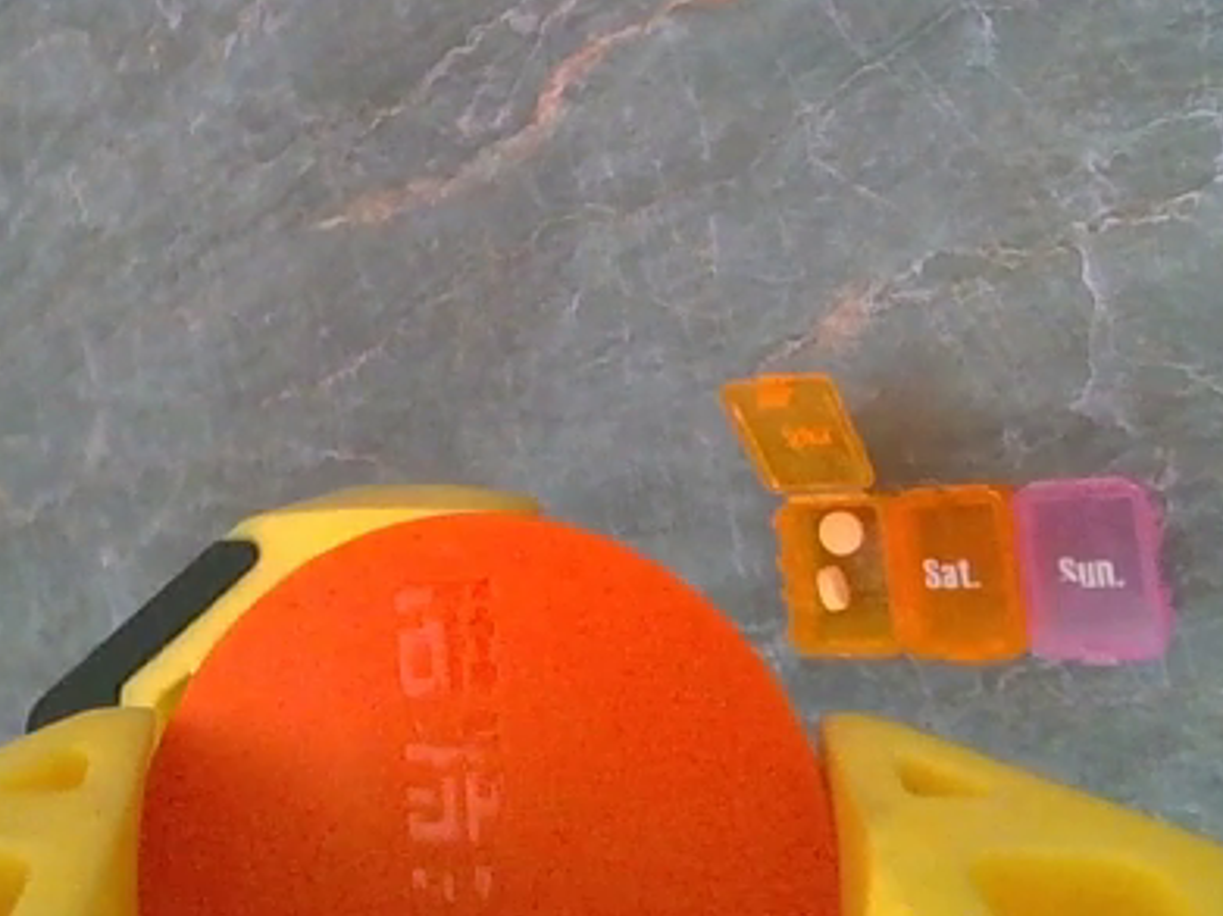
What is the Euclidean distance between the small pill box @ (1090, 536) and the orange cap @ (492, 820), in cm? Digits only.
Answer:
23.0
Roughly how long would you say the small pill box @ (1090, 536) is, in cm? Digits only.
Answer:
4.0
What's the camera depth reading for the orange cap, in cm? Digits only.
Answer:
8.1
